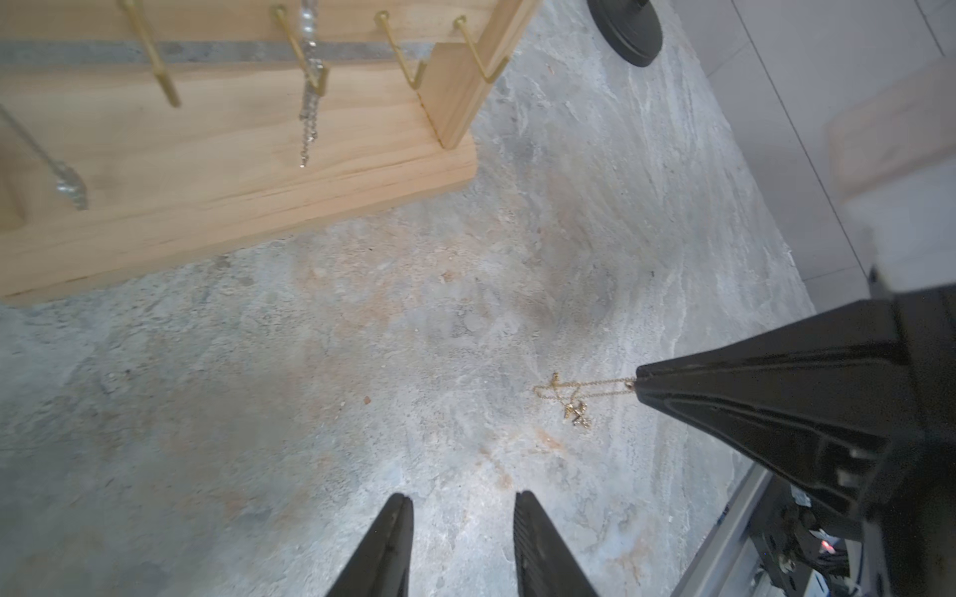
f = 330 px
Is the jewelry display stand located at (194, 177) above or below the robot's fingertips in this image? above
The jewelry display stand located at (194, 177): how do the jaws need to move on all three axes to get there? 123 millimetres left, 71 millimetres up, 100 millimetres forward
